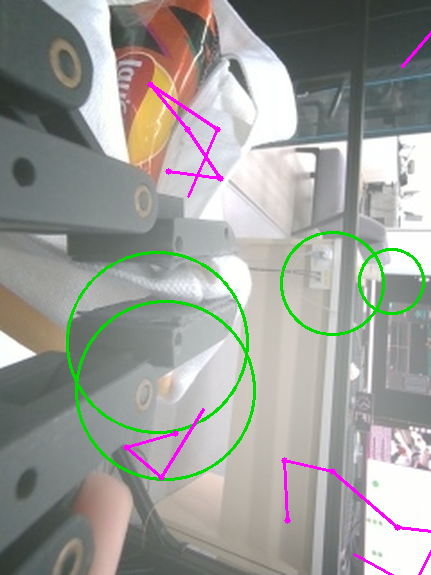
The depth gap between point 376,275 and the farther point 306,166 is 7.2 feet.
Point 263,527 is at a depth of 5.0 feet.
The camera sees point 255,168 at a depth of 8.6 feet.
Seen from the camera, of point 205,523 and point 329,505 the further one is point 205,523.
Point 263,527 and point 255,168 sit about 6.6 feet from each other.
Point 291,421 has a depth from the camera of 4.9 feet.
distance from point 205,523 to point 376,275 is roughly 4.0 feet
